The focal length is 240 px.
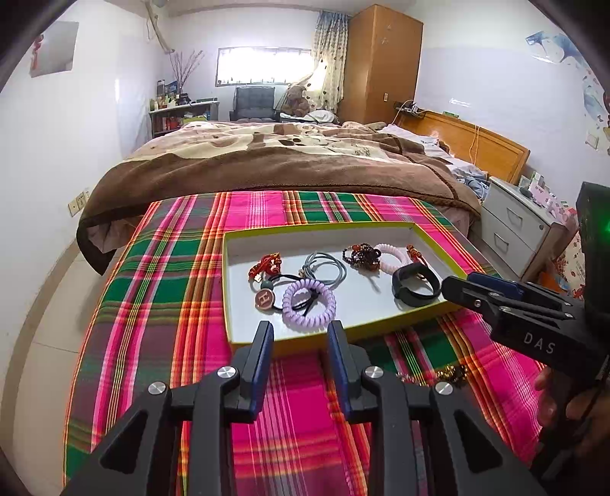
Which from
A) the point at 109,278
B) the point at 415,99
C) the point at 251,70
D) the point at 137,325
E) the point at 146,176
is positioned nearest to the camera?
the point at 137,325

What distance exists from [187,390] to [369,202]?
45.2cm

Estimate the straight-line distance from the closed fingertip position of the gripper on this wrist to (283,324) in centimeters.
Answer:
8.6

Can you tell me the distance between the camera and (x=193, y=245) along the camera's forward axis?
0.29 m

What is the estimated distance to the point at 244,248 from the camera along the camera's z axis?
279mm

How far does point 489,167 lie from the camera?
1061mm

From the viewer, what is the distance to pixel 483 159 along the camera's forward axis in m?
1.09

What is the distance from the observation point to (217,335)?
196 millimetres

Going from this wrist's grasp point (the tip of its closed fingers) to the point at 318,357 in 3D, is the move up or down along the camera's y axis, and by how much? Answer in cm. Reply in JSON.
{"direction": "down", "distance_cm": 4.3}

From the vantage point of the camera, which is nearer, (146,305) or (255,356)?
(255,356)

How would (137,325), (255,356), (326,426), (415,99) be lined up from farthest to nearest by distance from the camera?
1. (415,99)
2. (137,325)
3. (326,426)
4. (255,356)

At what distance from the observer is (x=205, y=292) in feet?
0.77

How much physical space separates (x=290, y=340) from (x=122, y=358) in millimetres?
161

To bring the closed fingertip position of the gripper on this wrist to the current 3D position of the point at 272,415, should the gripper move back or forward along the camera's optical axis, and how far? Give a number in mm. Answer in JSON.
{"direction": "forward", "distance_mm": 19}

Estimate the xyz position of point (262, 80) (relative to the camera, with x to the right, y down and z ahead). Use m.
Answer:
(-0.486, -2.276, 2.157)

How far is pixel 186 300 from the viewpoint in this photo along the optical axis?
22.2 centimetres

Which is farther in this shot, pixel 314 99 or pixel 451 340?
pixel 314 99

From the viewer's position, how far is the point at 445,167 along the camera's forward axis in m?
1.07

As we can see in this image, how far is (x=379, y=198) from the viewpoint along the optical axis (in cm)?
46.8

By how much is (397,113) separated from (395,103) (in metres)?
0.12

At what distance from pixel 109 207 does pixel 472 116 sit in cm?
224.2

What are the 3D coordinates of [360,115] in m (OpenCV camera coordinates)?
(0.584, -1.529, 1.947)

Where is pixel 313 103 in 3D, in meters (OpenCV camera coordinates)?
(0.137, -1.993, 2.353)

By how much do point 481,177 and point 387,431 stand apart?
153.5cm

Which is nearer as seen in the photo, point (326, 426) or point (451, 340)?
point (326, 426)

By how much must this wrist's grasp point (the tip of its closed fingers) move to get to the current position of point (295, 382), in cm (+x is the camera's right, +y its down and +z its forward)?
(-0.5, 5.8, 4.2)

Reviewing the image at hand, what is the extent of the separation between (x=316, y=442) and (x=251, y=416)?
4.25 inches
